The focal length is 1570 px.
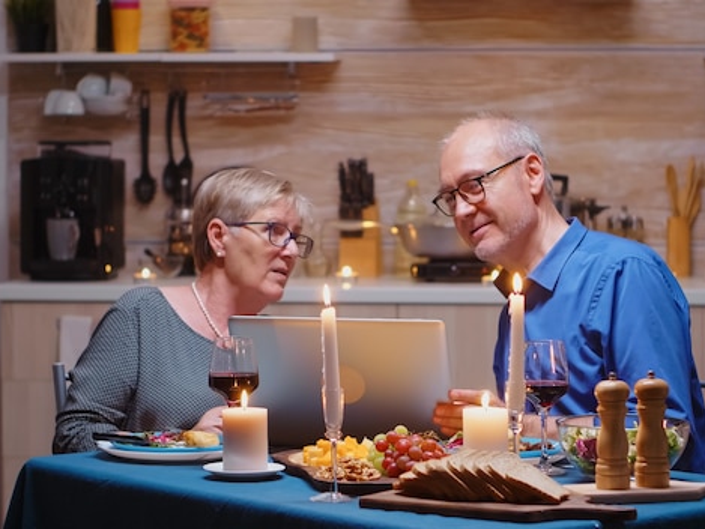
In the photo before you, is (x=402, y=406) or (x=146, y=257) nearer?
(x=402, y=406)

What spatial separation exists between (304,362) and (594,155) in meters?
2.65

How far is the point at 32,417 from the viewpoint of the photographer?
15.1 ft

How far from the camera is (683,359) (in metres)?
2.81

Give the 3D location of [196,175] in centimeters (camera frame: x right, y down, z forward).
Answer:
(-51, -29, 508)

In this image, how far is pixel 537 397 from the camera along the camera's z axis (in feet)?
7.45

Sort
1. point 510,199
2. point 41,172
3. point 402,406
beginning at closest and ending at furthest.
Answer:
point 402,406 < point 510,199 < point 41,172

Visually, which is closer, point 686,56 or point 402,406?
point 402,406

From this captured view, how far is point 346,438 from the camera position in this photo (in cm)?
243

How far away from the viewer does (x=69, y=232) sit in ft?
15.5

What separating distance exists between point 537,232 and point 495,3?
2.06 meters

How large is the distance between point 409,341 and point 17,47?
282 centimetres

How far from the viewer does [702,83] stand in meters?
5.00

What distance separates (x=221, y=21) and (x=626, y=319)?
2.54 m

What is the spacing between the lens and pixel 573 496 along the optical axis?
6.67 feet

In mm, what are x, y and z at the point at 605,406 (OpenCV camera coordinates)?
(344, 193, 2136)

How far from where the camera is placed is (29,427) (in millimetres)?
4620

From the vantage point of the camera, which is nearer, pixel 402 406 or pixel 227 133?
pixel 402 406

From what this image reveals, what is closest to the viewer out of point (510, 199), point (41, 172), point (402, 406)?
point (402, 406)

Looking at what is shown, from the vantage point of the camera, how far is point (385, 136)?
5056 mm

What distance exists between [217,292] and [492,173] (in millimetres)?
620

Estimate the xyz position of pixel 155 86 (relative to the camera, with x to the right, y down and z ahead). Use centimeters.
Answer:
(-64, -58, 507)

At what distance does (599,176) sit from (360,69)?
841 mm
